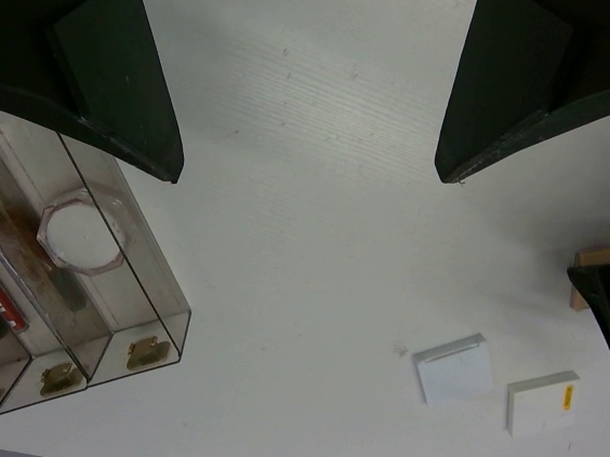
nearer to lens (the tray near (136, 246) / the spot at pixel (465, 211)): the tray near (136, 246)
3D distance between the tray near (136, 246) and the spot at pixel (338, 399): 27.1 centimetres
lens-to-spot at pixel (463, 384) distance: 44.7 centimetres
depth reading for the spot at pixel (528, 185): 36.5 centimetres
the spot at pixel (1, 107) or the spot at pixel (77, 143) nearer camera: the spot at pixel (1, 107)
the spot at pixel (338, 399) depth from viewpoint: 45.5 centimetres
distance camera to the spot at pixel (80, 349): 34.0 centimetres
